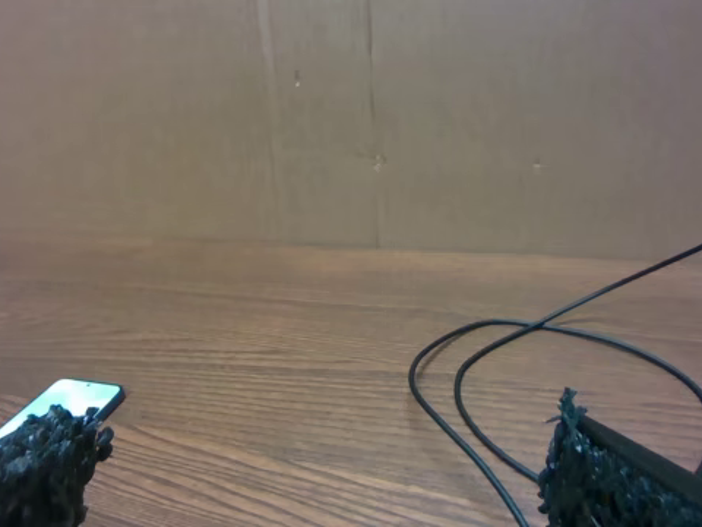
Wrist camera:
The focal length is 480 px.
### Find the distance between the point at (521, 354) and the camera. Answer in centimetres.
Around 42.5 centimetres

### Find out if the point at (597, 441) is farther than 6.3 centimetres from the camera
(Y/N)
Y

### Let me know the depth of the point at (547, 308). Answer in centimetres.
Around 49.3 centimetres

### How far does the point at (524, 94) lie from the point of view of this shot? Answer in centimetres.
Around 54.2 centimetres

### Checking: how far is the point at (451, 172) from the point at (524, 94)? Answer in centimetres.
Around 11.8 centimetres

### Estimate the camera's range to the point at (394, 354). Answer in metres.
Around 0.436 metres

